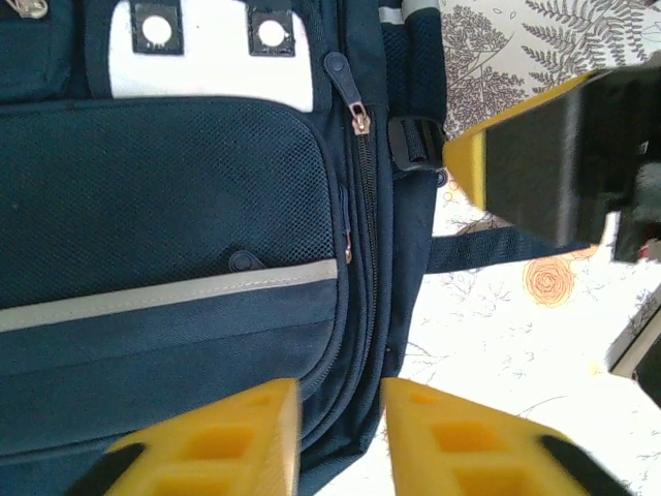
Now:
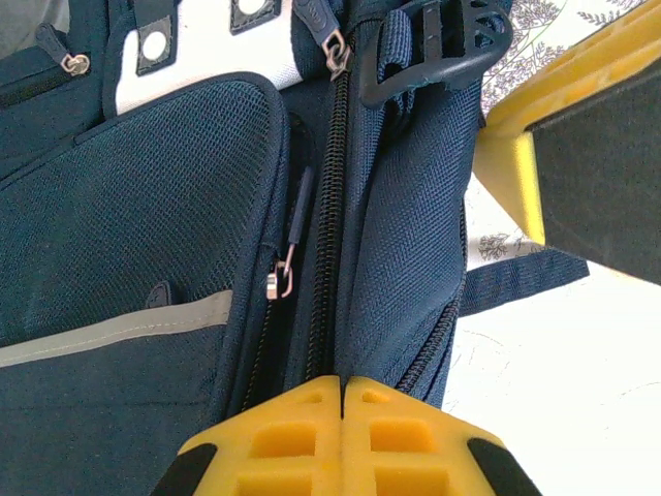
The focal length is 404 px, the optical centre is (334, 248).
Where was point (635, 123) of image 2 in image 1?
moved
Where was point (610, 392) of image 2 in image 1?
[521, 403]
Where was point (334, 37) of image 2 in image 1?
moved
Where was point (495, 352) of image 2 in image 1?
[421, 360]
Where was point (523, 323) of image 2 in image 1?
[449, 332]
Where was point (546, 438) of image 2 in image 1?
hidden
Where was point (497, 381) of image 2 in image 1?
hidden
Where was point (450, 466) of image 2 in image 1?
on the gripper
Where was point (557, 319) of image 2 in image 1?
[480, 330]
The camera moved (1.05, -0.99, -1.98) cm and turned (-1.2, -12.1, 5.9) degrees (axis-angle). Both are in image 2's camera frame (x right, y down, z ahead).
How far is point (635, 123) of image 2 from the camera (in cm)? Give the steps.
Match in image 1: it moved, so can't triangulate
Estimated depth ≈ 8.3 cm
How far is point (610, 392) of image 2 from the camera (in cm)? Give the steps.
Match in image 1: (521, 403)
Lens distortion: small
With the camera's turn undone = (521, 403) rotated by (1.2, 12.1, -5.9) degrees = (653, 387)
Parallax in x = 653 - 610 = 43 px
Pixels from centre = 653 - 334 = 319 px
Depth = (focal length · move right - pixels from centre · move ahead) / parallax = (404 · 1.05 - 319 · (-1.98)) / 43 = (424.2 - (-631.62)) / 43 = 1055.82 / 43 = 24.6 cm
